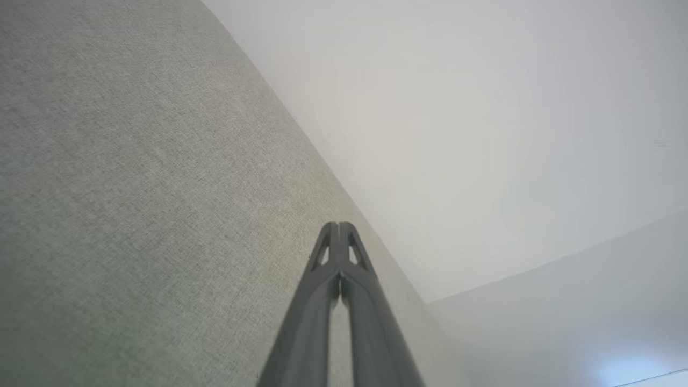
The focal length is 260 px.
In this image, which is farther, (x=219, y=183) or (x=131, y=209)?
(x=219, y=183)

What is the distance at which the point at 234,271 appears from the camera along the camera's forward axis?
0.645 feet

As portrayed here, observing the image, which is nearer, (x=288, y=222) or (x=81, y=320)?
(x=81, y=320)

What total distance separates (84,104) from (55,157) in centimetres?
4.6

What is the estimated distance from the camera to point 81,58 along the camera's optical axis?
0.177m

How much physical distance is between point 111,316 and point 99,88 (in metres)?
0.152

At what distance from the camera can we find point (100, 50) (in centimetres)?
19.3

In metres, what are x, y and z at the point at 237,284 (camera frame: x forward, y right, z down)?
(0.193, -0.077, 0.075)

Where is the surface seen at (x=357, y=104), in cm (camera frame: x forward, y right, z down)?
(58.3, 3.5, -17.5)

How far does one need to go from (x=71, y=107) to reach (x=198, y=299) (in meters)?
0.144

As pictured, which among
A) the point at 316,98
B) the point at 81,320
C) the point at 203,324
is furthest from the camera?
the point at 316,98

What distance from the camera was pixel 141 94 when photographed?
0.205 meters

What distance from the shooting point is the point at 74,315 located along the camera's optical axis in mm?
119

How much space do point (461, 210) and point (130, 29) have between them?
69.9cm

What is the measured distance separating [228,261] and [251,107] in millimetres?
209

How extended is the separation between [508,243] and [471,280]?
0.171 meters

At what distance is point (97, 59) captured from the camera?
0.615 feet

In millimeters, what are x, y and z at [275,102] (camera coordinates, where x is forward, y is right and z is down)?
(415, -104, -126)

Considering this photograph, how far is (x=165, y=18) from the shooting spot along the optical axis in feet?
0.924

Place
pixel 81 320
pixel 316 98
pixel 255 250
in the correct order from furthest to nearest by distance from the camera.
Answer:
pixel 316 98 > pixel 255 250 > pixel 81 320

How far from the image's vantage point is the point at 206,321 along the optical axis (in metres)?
0.165

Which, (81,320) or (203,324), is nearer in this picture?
(81,320)

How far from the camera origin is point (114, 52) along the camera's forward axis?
0.203m
